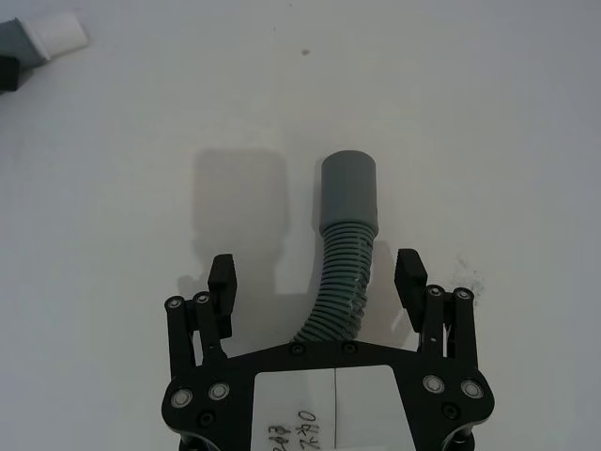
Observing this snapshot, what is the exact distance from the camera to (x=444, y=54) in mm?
236

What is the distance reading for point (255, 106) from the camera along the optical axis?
0.209 metres

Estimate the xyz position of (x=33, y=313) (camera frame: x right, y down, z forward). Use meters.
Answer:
(-0.119, 0.039, 0.162)

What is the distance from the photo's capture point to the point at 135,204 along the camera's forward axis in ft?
0.602

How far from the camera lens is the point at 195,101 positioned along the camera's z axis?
208 millimetres

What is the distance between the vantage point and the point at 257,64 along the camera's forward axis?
0.723ft

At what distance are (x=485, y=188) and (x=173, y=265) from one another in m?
0.167

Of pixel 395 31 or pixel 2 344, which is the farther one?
pixel 395 31

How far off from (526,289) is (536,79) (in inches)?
5.54

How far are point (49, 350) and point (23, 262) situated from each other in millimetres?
44

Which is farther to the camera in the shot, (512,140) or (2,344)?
(512,140)

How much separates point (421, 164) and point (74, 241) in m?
0.181

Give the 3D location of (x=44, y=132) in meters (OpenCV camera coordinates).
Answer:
(-0.137, -0.050, 0.195)

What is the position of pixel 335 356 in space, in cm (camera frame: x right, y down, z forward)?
(1.0, 4.0, 11.3)

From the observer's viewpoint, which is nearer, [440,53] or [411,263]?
[411,263]

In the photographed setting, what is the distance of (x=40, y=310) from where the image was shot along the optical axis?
16.3 cm

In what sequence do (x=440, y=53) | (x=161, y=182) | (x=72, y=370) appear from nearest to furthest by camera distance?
(x=72, y=370) → (x=161, y=182) → (x=440, y=53)

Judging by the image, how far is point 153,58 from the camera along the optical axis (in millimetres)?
218

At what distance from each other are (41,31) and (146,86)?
0.060 m

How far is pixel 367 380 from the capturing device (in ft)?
0.344

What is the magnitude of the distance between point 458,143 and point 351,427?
171mm

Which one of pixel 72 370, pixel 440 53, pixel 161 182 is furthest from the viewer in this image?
pixel 440 53

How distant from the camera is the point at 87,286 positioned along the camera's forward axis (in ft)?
0.549
